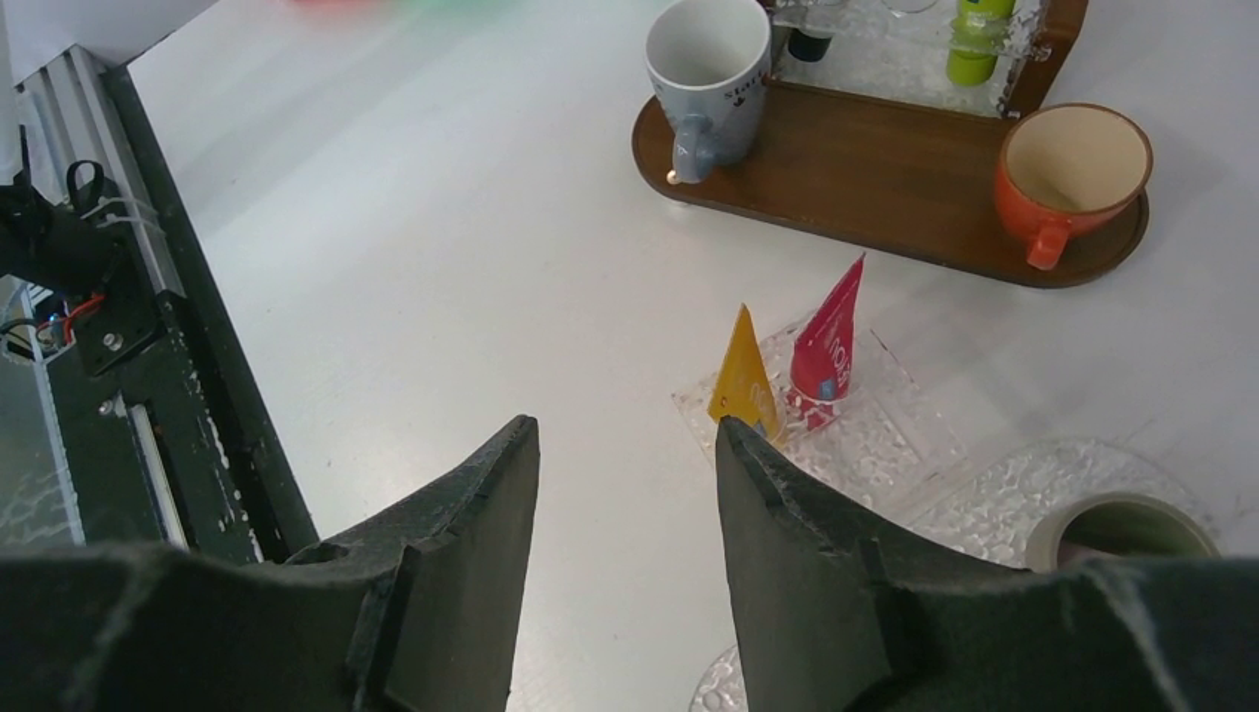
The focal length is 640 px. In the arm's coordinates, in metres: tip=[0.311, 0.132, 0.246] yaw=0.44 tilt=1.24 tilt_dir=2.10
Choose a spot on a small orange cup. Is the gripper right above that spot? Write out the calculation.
Small orange cup: pixel (1077, 155)
Going straight down, the gripper lands at: (733, 520)
Gap right in the picture ≈ 0.188 m
Gap up in the picture ≈ 0.167 m
Picture right, in the arm's axes = (cos(yaw), sin(yaw)) = (cos(0.44), sin(0.44)) = (0.905, 0.426)
Picture up, in the arm's axes = (-sin(yaw), cos(yaw)) = (-0.426, 0.905)
Move = gap right × picture right + gap up × picture up = 0.188 × (0.905, 0.426) + 0.167 × (-0.426, 0.905) = (0.099, 0.231) m
New position = tip + move = (0.311, 0.132) + (0.099, 0.231) = (0.410, 0.363) m
Length of the move = √(0.099² + 0.231²) = 0.251 m
Lined up (within 0.02 m)? 0.251 ≥ 0.02, so no
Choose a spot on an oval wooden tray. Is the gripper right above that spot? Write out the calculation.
Oval wooden tray: pixel (867, 169)
Going straight down, the gripper lands at: (733, 520)
Gap right in the picture ≈ 0.096 m
Gap up in the picture ≈ 0.207 m
Picture right, in the arm's axes = (cos(yaw), sin(yaw)) = (cos(0.44), sin(0.44)) = (0.905, 0.426)
Picture up, in the arm's axes = (-sin(yaw), cos(yaw)) = (-0.426, 0.905)
Move = gap right × picture right + gap up × picture up = 0.096 × (0.905, 0.426) + 0.207 × (-0.426, 0.905) = (-0.001, 0.228) m
New position = tip + move = (0.311, 0.132) + (-0.001, 0.228) = (0.310, 0.360) m
Length of the move = √((-0.001)² + 0.228²) = 0.228 m
Lined up (within 0.02 m)? 0.228 ≥ 0.02, so no
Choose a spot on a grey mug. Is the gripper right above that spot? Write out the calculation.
Grey mug: pixel (710, 33)
Going straight down, the gripper lands at: (733, 520)
Gap right in the picture ≈ 0.011 m (measured in the arm's xy plane; from this camera angle, the point appears left of the landing spot)
Gap up in the picture ≈ 0.260 m
Picture right, in the arm's axes = (cos(yaw), sin(yaw)) = (cos(0.44), sin(0.44)) = (0.905, 0.426)
Picture up, in the arm's axes = (-sin(yaw), cos(yaw)) = (-0.426, 0.905)
Move = gap right × picture right + gap up × picture up = 0.011 × (0.905, 0.426) + 0.260 × (-0.426, 0.905) = (-0.101, 0.240) m
New position = tip + move = (0.311, 0.132) + (-0.101, 0.240) = (0.210, 0.372) m
Length of the move = √((-0.101)² + 0.240²) = 0.260 m
Lined up (within 0.02 m)? 0.260 ≥ 0.02, so no
